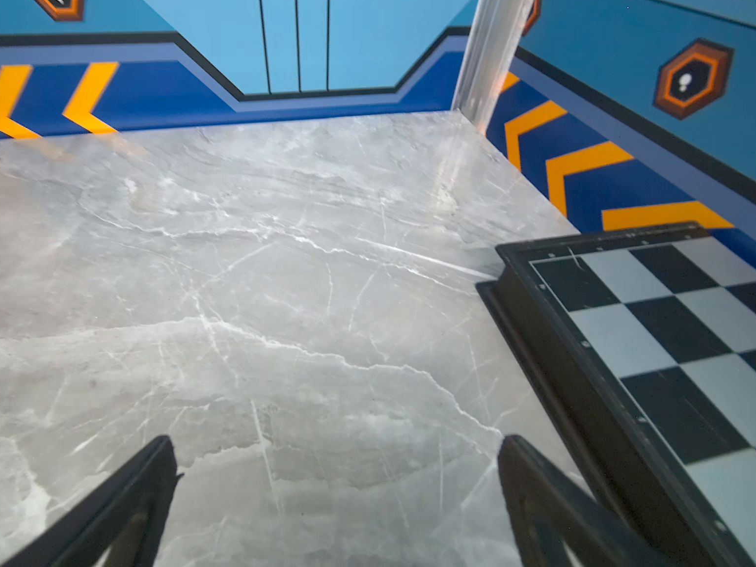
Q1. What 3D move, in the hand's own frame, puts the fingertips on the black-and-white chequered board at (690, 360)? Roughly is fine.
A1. Using the gripper's own axes, the move from the fingertips to the black-and-white chequered board at (690, 360) is 0.18 m right, 0.03 m down and 0.07 m forward.

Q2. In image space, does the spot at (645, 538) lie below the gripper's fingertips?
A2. Yes.

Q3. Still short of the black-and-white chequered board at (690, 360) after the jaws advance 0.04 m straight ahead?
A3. yes

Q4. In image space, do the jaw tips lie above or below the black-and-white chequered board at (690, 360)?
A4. In the photo, the jaw tips are below the black-and-white chequered board at (690, 360).

